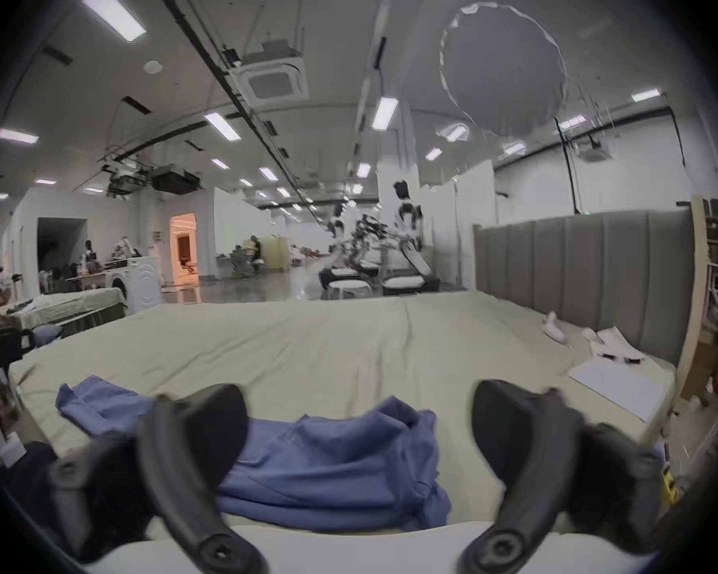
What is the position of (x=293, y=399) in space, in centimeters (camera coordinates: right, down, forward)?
(-11.3, 19.4, 35.2)

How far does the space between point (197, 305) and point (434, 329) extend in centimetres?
122.8

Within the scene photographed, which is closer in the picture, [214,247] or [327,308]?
[327,308]

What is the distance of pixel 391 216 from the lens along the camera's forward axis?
6161 mm

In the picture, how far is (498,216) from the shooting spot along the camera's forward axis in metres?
2.365

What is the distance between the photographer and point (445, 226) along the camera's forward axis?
12.455 feet

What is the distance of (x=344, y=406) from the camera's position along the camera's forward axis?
0.337 metres

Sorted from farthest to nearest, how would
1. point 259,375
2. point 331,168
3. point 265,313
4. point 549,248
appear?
point 331,168
point 265,313
point 549,248
point 259,375

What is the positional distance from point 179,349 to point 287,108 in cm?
747.2

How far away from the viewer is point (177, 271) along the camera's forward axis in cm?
635.3

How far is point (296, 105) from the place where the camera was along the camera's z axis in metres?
5.186

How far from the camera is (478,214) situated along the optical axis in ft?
9.017

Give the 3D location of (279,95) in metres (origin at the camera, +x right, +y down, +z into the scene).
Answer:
(-1.240, -3.011, 2.592)

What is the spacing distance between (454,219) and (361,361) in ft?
11.707

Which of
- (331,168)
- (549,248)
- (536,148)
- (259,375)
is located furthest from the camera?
(331,168)

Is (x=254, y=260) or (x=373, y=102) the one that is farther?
(x=254, y=260)

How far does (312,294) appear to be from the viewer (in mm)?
3950

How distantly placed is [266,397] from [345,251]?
160.22 inches

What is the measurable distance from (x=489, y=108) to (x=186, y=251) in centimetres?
890.4

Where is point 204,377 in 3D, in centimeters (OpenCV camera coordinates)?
(-32.9, 19.5, 39.0)

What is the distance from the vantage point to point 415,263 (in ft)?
9.157

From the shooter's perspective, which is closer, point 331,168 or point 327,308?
point 327,308

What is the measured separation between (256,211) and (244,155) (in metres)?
2.450
